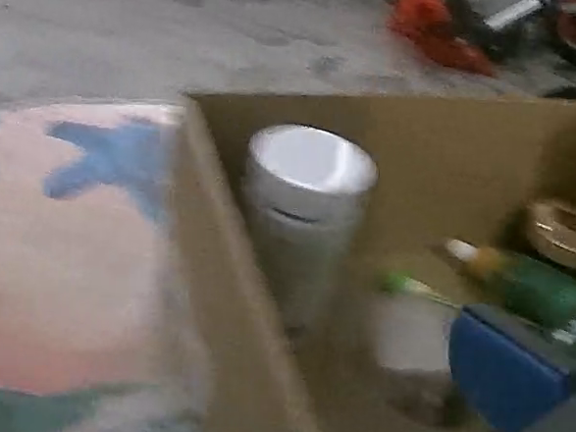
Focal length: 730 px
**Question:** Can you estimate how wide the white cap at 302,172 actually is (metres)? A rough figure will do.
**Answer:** 0.05 m

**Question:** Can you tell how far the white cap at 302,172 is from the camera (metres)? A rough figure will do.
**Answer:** 0.32 m

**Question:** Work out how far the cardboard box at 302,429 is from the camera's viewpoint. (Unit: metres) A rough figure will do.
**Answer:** 0.20 m

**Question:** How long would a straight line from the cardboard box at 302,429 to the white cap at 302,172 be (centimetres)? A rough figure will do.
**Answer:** 14 cm

